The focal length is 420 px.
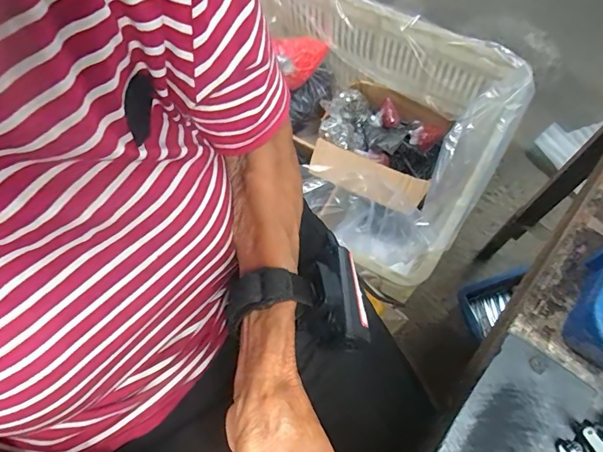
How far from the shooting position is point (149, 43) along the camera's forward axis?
21.3 cm

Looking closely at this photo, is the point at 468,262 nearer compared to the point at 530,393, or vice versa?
the point at 530,393

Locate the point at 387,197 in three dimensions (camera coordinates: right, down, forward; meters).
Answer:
(0.159, -0.052, 0.769)

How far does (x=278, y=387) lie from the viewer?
226mm

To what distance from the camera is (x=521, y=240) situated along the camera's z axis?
845mm

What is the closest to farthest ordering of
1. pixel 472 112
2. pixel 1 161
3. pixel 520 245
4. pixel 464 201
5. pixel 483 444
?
pixel 1 161
pixel 483 444
pixel 464 201
pixel 472 112
pixel 520 245

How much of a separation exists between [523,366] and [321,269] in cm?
13.9

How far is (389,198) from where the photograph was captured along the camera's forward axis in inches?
30.18

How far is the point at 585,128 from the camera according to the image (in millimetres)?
978

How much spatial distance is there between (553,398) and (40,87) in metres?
0.311

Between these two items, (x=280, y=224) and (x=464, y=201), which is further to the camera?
(x=464, y=201)

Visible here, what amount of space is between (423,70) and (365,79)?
14.3 centimetres

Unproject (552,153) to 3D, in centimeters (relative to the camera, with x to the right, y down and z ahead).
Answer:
(58.6, -16.8, 95.4)

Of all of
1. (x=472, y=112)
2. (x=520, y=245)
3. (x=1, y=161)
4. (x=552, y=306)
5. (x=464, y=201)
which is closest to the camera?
(x=1, y=161)

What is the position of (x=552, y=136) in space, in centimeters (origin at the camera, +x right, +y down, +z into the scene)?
(58.0, -20.6, 94.6)

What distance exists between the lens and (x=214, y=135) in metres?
0.287

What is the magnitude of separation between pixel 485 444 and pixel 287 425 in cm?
12.0

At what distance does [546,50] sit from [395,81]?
506 millimetres

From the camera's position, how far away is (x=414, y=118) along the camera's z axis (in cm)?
85.5

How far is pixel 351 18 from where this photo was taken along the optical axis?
781 mm

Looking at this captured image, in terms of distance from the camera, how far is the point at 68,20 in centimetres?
17.8

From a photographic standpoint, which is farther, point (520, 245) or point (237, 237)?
point (520, 245)

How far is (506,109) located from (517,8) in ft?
2.211
